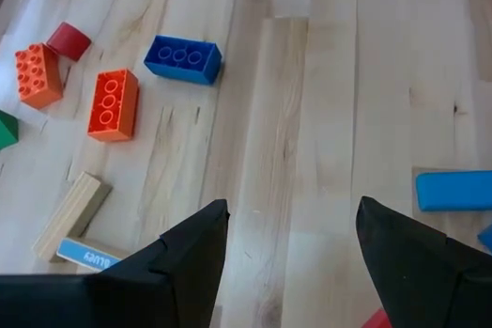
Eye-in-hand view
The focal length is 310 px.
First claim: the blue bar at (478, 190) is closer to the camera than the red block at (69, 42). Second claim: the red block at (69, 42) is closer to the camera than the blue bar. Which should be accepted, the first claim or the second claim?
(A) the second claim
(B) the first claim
B
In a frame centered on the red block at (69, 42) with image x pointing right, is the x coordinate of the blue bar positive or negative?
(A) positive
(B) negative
A
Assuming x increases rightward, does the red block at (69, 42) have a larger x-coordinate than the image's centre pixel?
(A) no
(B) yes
A
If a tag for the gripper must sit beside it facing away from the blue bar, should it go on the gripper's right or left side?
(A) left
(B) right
A
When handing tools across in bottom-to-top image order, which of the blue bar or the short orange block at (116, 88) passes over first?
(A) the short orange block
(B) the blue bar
B
